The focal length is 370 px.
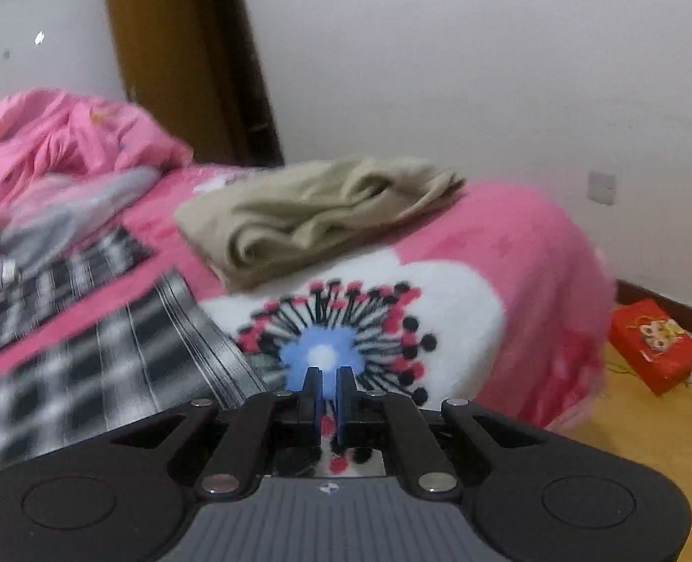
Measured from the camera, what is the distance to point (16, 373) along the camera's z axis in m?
0.209

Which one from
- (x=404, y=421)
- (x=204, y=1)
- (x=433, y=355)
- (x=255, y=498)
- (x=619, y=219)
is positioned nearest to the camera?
(x=255, y=498)

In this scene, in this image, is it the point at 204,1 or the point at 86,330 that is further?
the point at 204,1

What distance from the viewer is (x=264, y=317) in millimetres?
225

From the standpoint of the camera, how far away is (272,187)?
10.79 inches

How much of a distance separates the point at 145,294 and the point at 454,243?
250mm

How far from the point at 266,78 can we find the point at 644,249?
1.876 meters

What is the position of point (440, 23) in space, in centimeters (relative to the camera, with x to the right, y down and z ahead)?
(29.5, -78.6, 91.3)

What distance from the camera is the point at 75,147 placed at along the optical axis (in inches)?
29.08

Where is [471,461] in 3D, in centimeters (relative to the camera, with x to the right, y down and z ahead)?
(2.6, 3.7, 6.7)

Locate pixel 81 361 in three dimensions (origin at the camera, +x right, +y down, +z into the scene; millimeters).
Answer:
(-190, 58, 215)

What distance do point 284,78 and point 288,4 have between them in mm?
406

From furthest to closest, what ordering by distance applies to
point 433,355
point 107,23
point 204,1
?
point 204,1 → point 107,23 → point 433,355

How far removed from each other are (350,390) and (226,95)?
2792mm

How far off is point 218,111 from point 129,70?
2.487 feet

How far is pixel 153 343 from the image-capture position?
0.217 metres

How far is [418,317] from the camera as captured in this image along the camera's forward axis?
212 millimetres

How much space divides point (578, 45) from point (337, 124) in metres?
1.069

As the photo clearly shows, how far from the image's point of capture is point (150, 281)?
325mm

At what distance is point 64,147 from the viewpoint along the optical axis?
0.716 meters

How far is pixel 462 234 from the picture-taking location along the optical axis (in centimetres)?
26.5

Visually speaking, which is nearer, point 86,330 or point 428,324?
point 428,324
